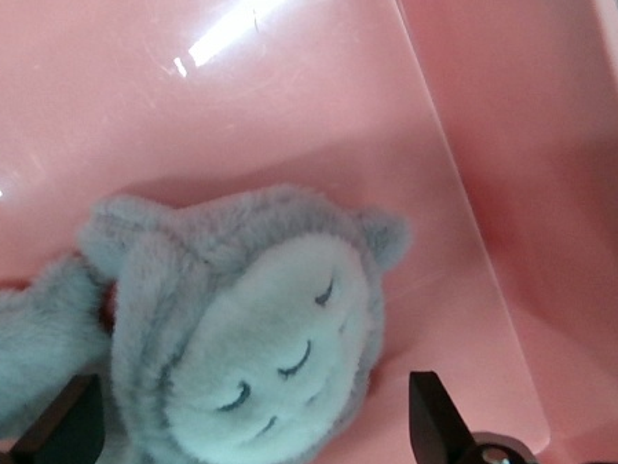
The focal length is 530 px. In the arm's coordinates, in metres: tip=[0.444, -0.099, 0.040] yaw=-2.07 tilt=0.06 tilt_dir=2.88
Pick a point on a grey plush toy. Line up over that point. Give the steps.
Grey plush toy: at (247, 344)
Spot straight below the gripper: (255, 383)
Offset right in the picture ≈ -0.001 m
Offset up in the picture ≈ 0.025 m
Picture right, in the arm's axes = (cos(yaw), sin(yaw)) = (cos(-2.07), sin(-2.07)) = (-0.479, -0.878)
Picture up, in the arm's axes = (-sin(yaw), cos(yaw)) = (0.878, -0.479)
Move = offset right × picture right + offset up × picture up = -0.001 × (-0.479, -0.878) + 0.025 × (0.878, -0.479) = (0.022, -0.011) m
Target = tip + move = (0.444, -0.099) + (0.022, -0.011) = (0.466, -0.110) m
Distance to move = √(0.022² + (-0.011)²) = 0.025 m
Lined up before the move (within 0.02 m)? 0.025 ≥ 0.02, so no
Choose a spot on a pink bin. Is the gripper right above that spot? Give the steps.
Pink bin: at (187, 29)
Spot straight below the gripper: (255, 383)
Offset right in the picture ≈ -0.024 m
Offset up in the picture ≈ 0.110 m
Picture right, in the arm's axes = (cos(yaw), sin(yaw)) = (cos(-2.07), sin(-2.07)) = (-0.479, -0.878)
Picture up, in the arm's axes = (-sin(yaw), cos(yaw)) = (0.878, -0.479)
Move = offset right × picture right + offset up × picture up = -0.024 × (-0.479, -0.878) + 0.110 × (0.878, -0.479) = (0.108, -0.032) m
Target = tip + move = (0.444, -0.099) + (0.108, -0.032) = (0.552, -0.131) m
Distance to move = √(0.108² + (-0.032)²) = 0.113 m
Lined up (within 0.02 m)? 0.113 ≥ 0.02, so no
